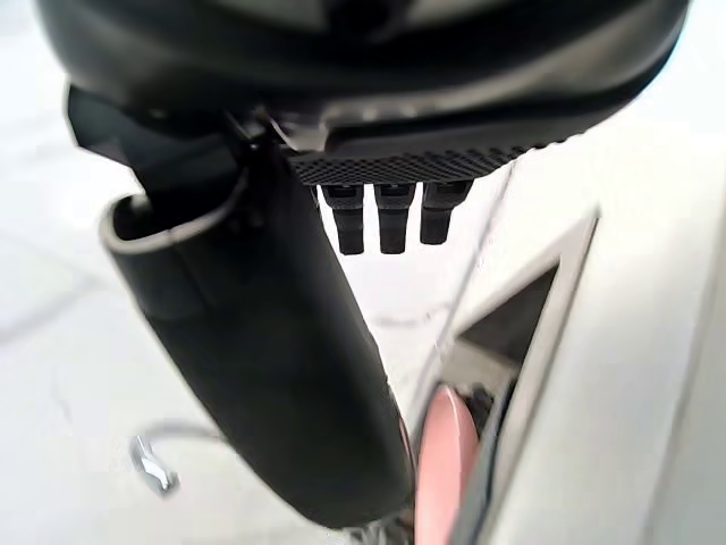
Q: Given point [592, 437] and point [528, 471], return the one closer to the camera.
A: Point [592, 437] is closer to the camera.
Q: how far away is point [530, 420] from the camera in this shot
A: Maybe 13.7 cm.
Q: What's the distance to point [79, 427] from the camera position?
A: Around 60.4 cm.
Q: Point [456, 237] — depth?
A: Depth: 67.0 cm.
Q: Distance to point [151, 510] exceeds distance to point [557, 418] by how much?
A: That's about 45.7 cm.
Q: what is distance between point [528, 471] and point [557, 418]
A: It's about 2.2 cm.
